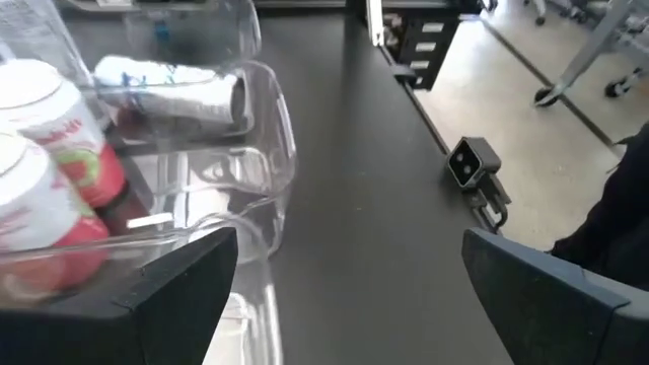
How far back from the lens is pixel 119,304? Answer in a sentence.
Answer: Pixel 119,304 appears at a camera distance of 5.9 cm.
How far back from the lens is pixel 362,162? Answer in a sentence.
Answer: Pixel 362,162 appears at a camera distance of 38.6 cm.
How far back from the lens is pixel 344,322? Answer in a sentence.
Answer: Pixel 344,322 appears at a camera distance of 26.9 cm.
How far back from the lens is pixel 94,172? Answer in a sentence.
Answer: Pixel 94,172 appears at a camera distance of 27.9 cm.
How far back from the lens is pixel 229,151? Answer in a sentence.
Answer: Pixel 229,151 appears at a camera distance of 37.7 cm.
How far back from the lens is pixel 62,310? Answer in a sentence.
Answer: Pixel 62,310 appears at a camera distance of 5.7 cm.
